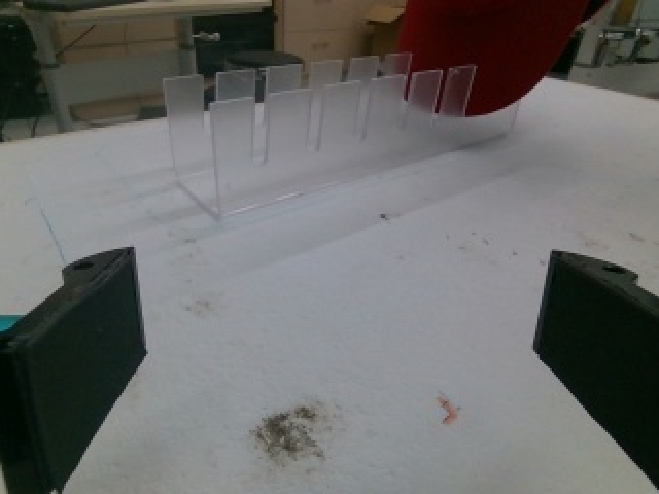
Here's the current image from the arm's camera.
At what distance from the camera does the point at [540, 363] appear (cm)? -> ~18.3cm
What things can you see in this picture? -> Clear plastic rack, red object, white table, gripper fingers, stool, drawers
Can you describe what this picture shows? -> Two black gripper fingers frame a smudged white tabletop with a clear slotted rack and a red object on it, with furniture in the background.
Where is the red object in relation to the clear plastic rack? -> The red object is next to the right end of the clear rack.
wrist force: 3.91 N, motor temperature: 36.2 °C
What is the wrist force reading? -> 3.91 N
